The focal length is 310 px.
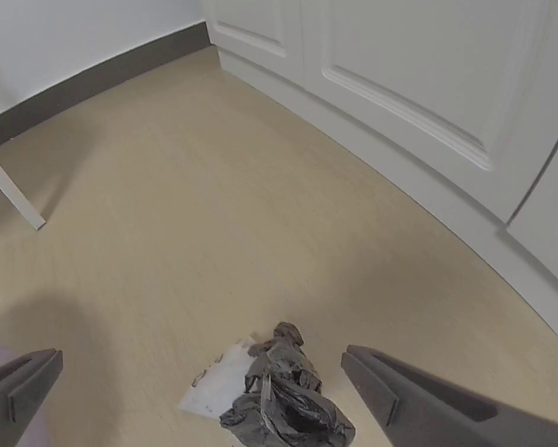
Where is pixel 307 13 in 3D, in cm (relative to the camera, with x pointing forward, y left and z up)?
(42.9, -5.9, 32.4)

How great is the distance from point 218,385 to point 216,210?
0.29m

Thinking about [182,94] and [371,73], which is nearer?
[371,73]

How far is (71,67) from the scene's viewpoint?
70.5 centimetres

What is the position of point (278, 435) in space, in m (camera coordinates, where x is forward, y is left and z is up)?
(0.178, -0.006, -0.134)

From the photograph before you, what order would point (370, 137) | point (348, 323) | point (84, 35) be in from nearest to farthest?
1. point (348, 323)
2. point (370, 137)
3. point (84, 35)

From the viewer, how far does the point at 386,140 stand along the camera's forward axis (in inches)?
18.45

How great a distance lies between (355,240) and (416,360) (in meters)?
0.18

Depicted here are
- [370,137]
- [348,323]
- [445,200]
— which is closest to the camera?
[348,323]

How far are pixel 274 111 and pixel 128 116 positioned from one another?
1.254 feet

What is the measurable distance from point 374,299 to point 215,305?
20.5 cm

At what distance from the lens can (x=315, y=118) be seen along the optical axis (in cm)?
59.9

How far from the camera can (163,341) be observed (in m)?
0.36

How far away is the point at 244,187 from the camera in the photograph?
1.721 ft

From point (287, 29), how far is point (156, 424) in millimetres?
623

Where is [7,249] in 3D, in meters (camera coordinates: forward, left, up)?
(0.443, 0.515, -0.061)

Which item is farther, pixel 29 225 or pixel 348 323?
pixel 29 225

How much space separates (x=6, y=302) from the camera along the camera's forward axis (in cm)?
37.7

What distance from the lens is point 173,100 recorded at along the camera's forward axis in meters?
0.73

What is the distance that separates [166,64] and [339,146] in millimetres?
689

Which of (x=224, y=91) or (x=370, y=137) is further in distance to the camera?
(x=224, y=91)

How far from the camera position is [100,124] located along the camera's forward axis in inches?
27.20

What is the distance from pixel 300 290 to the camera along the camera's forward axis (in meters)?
0.41
